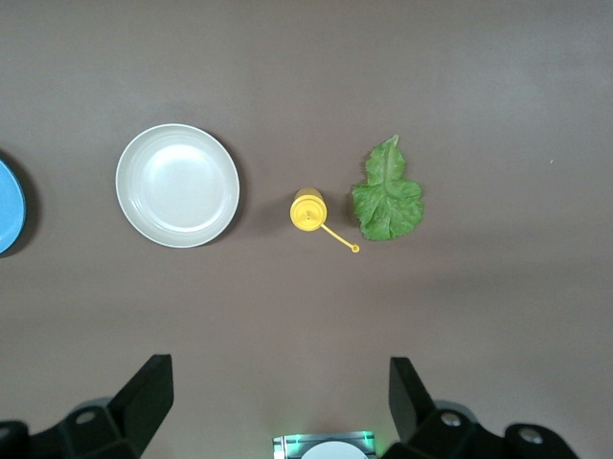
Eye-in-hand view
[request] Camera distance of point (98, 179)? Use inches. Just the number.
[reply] 24.1
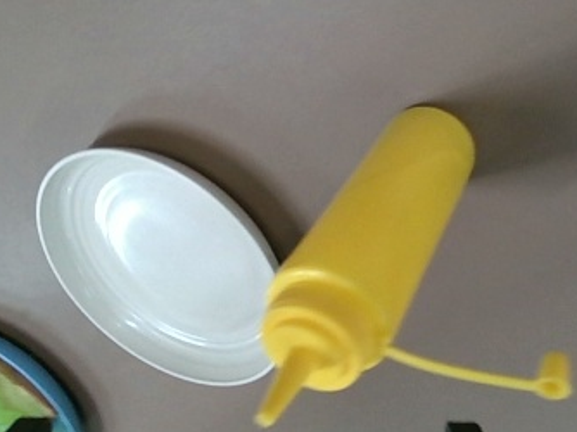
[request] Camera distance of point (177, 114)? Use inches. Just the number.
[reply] 15.5
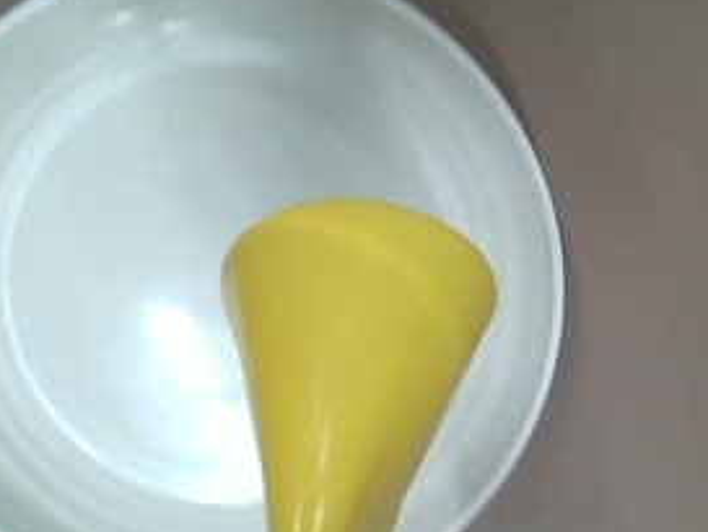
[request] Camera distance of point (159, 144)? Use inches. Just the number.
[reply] 12.0
